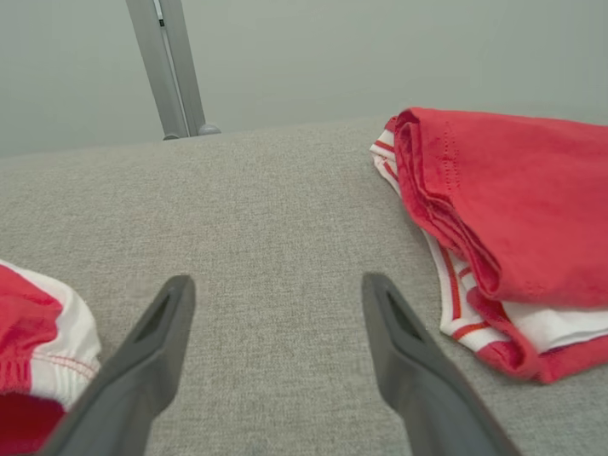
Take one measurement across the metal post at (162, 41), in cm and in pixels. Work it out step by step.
True size ~ 7.5 cm
Opposite edges: (139, 47), (188, 35)
Apparent size = sqrt((188 - 139)**2 + (47 - 35)**2) = 50 px
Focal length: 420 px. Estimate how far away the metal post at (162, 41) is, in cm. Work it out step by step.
Depth = focal length * true size / apparent size = 420 * 7.5 / 50 = 63.0 cm
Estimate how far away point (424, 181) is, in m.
0.224
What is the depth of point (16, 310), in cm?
15.1
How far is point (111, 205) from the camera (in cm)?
28.1
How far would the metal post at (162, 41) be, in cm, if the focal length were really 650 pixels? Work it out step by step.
Depth = focal length * true size / apparent size = 650 * 7.5 / 50 = 97.5 cm
